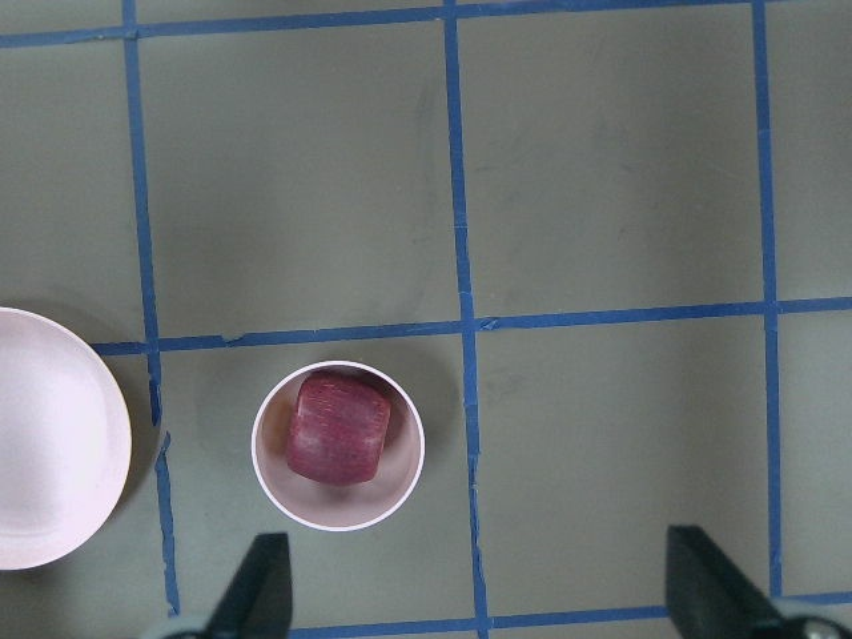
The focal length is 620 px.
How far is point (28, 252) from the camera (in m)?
0.474
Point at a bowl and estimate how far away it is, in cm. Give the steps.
Location: (324, 506)
Edges: (338, 361), (338, 530)
Span in pixels = 530 - 361 = 169 px
Physical span: about 12.1 cm
Distance = focal length * physical span / span in pixels = 620 * 12.1 / 169 = 44.4 cm
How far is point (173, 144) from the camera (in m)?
0.470
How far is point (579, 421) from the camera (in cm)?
48.5
